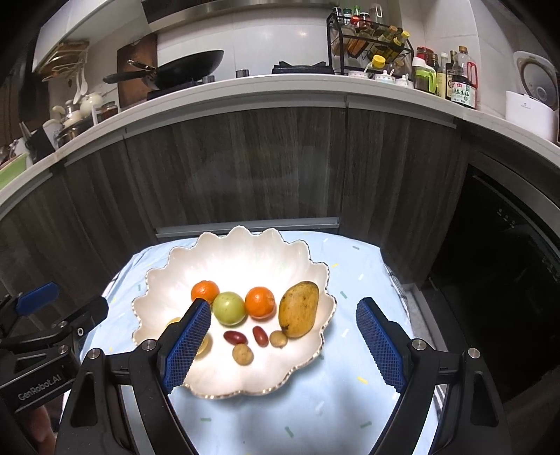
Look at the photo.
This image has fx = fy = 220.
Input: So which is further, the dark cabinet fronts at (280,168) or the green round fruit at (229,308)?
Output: dark cabinet fronts
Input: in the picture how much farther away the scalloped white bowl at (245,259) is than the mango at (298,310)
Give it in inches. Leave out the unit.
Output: 5
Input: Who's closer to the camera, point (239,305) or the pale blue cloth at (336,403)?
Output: pale blue cloth at (336,403)
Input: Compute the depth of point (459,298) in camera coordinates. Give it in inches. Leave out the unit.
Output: 20
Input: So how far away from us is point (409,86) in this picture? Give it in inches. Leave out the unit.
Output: 22
